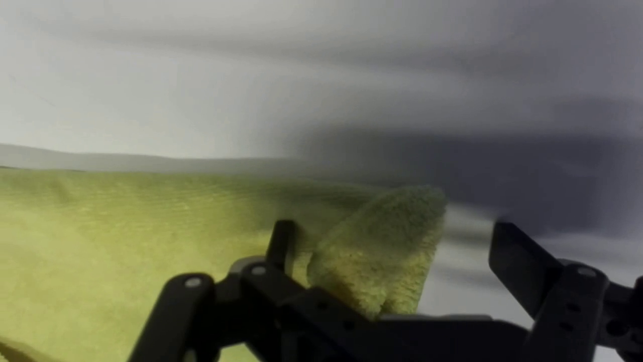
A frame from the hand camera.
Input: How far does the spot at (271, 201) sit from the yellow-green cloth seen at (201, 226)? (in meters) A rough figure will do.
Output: 0.03
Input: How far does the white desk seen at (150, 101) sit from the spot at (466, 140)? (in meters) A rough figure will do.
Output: 0.13
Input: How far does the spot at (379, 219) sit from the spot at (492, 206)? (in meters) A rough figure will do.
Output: 0.05
